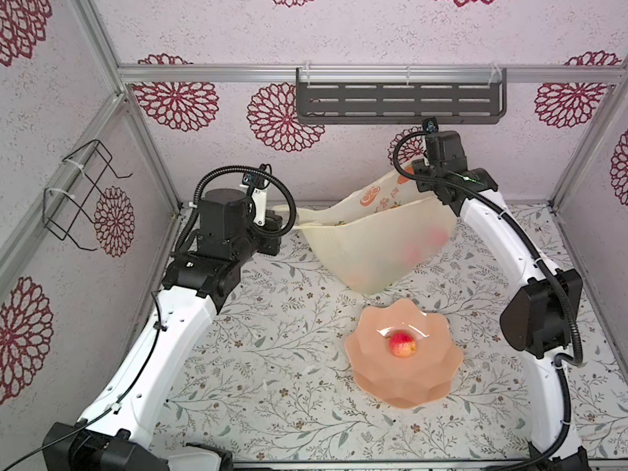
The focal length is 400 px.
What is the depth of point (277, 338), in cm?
96.1
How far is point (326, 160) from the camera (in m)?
1.159
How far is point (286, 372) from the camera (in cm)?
90.3
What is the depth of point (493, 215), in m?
0.646
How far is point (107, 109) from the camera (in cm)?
91.6
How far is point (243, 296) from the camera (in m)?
1.032
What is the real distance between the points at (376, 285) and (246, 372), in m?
0.363
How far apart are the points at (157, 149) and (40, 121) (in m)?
0.380
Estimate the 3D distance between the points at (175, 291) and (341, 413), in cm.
49.7
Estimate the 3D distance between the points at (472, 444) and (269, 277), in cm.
61.3
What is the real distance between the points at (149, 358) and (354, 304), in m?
0.615
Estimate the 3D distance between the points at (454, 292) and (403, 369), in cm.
25.9
